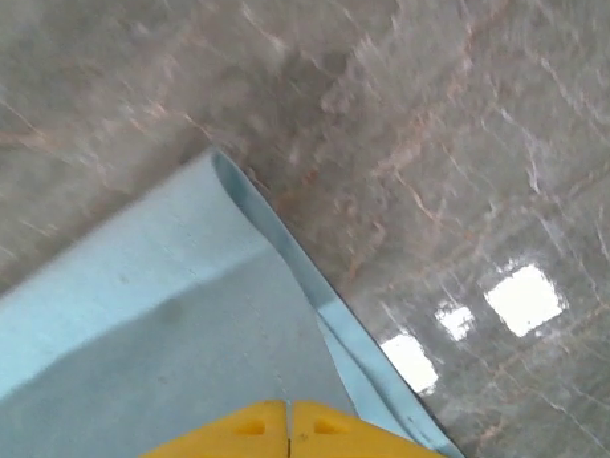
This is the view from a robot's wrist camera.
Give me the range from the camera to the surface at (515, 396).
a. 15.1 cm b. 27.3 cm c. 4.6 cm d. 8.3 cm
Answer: a
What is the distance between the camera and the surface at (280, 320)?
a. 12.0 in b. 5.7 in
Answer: b
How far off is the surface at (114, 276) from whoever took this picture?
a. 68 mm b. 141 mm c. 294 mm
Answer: b
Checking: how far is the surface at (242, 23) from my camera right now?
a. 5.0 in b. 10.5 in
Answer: a
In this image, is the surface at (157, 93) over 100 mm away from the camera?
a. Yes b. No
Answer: a
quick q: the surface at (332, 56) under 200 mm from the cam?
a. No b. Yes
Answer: b
